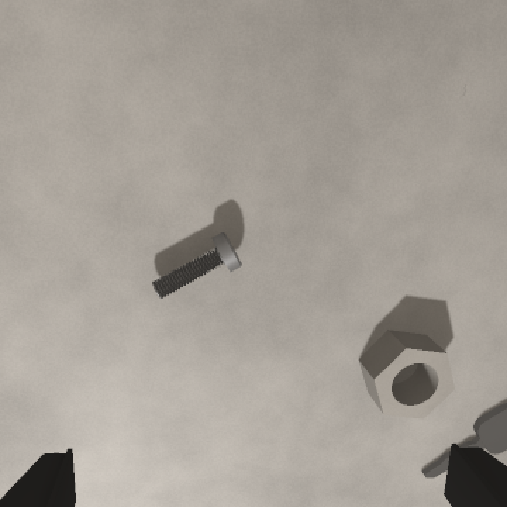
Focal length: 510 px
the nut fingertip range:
0.149 m.
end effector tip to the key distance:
0.192 m.
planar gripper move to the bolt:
Left 0.011 m, up 0.014 m.
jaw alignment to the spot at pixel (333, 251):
Right 0.045 m, up 0.016 m.
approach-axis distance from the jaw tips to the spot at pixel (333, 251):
0.114 m.
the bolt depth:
0.196 m.
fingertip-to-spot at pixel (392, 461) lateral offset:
Right 0.083 m.
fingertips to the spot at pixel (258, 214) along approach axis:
0.111 m.
